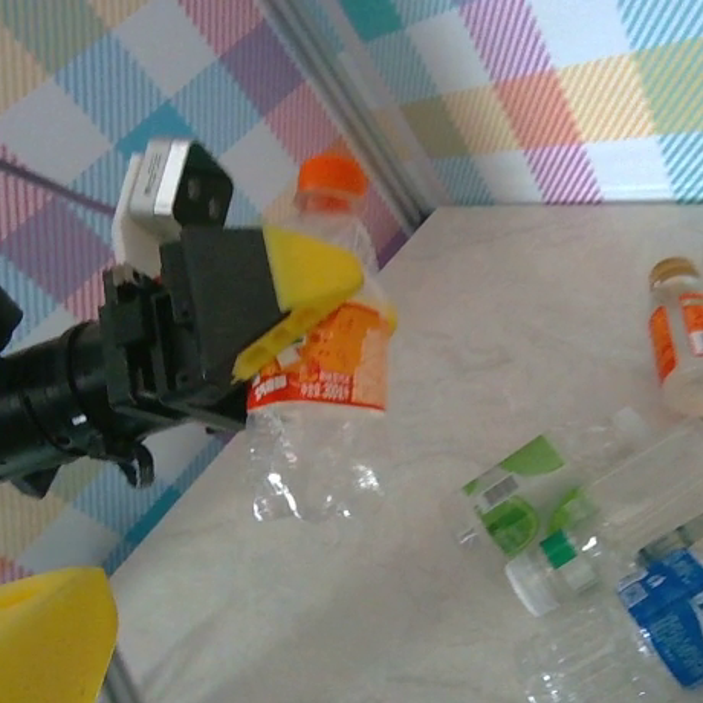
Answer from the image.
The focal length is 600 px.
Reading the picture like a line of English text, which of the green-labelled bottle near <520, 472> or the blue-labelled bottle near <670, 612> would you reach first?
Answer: The green-labelled bottle.
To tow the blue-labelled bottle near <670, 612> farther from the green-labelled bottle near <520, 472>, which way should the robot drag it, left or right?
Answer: Right.
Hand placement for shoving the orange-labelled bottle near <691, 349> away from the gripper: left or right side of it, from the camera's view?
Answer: Left.
